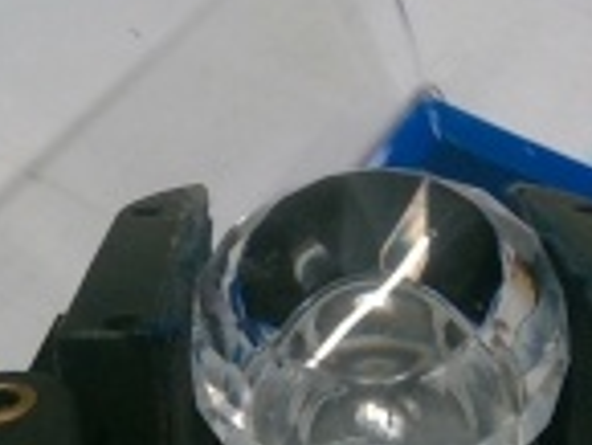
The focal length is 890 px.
<question>I want the one farther from the camera, the spot at pixel (14,349) or the spot at pixel (349,422).</question>
<answer>spot at pixel (14,349)</answer>
<question>Tell me the distance between the stamp at (377,353) and the spot at pixel (304,30). Report lengths in inches. Digits only.</question>
<answer>6.7</answer>
<question>Estimate the true distance between the spot at pixel (14,349) and the spot at pixel (185,442). Report lengths in inches. Digits only.</question>
<answer>4.3</answer>
